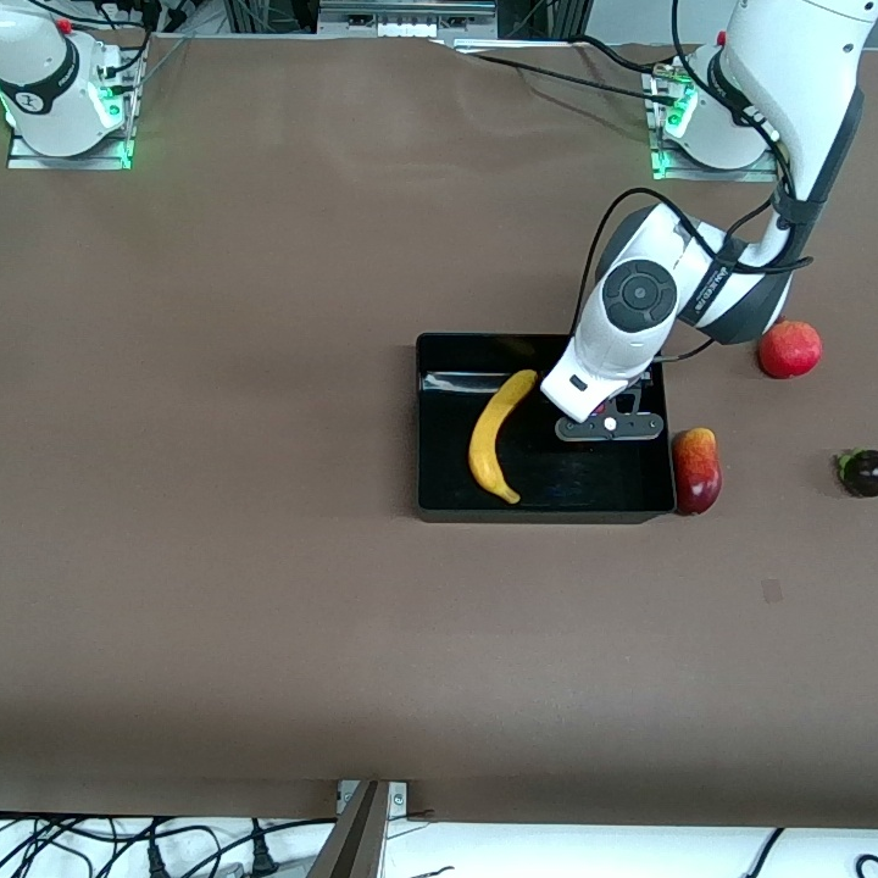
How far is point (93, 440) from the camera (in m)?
1.11
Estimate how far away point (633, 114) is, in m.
1.29
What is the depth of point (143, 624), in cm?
103.2
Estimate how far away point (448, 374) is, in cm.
115.3
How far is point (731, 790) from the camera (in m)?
0.97
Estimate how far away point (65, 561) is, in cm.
105.8
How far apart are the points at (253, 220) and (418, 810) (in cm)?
86.6
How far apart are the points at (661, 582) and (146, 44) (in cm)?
117.9
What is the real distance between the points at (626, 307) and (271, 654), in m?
0.61
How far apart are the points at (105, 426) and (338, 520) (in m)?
0.36
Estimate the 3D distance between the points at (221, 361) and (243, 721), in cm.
49.6
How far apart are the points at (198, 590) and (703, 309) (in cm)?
70.0
